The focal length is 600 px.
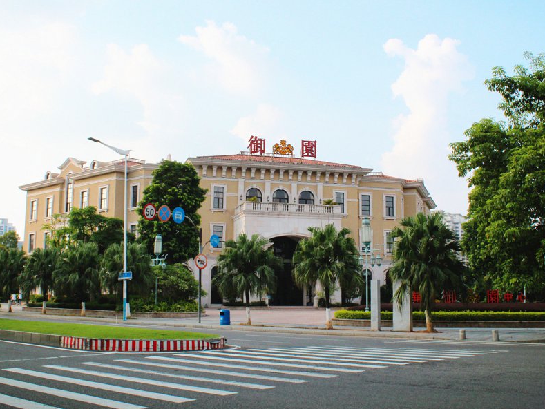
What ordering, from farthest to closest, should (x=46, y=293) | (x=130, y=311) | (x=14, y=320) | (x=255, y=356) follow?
1. (x=46, y=293)
2. (x=130, y=311)
3. (x=14, y=320)
4. (x=255, y=356)

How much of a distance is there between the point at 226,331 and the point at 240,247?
15503 millimetres

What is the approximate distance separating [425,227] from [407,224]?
2.50ft

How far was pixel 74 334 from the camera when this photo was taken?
1795 centimetres

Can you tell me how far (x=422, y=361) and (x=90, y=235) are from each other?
42345mm

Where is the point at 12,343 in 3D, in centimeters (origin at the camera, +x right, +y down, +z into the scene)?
(-789, 419, 1827)

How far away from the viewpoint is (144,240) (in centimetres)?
4464

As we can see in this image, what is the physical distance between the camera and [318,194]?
187ft

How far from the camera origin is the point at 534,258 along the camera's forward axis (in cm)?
2252

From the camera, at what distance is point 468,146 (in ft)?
74.0

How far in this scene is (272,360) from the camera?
13271 millimetres

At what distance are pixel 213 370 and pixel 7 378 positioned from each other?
3567mm

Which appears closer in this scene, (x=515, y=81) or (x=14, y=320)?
(x=515, y=81)

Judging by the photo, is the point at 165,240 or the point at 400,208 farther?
the point at 400,208

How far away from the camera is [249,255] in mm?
39855

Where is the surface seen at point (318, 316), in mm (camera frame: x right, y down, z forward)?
(2852, 7003, 37410)

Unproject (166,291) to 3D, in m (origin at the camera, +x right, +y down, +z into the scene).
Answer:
(-6.99, 5.69, 39.45)

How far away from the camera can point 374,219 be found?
5887cm

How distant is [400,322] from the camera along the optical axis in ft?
82.6

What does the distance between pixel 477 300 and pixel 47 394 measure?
38.2 meters

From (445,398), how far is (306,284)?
29780mm

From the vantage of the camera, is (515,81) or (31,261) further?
(31,261)

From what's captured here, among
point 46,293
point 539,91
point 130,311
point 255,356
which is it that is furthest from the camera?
point 46,293
